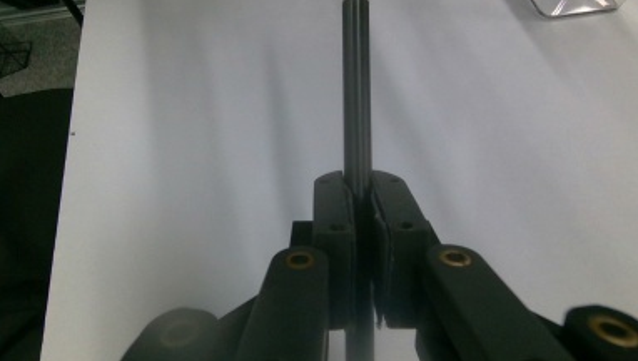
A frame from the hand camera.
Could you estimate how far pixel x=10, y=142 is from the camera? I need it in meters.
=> 0.293
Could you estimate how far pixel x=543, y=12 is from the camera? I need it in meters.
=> 0.236
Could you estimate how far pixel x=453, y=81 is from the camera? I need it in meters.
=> 0.215
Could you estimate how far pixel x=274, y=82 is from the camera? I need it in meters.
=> 0.217
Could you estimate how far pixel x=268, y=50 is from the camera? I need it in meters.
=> 0.228
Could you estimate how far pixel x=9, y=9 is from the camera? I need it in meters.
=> 1.213
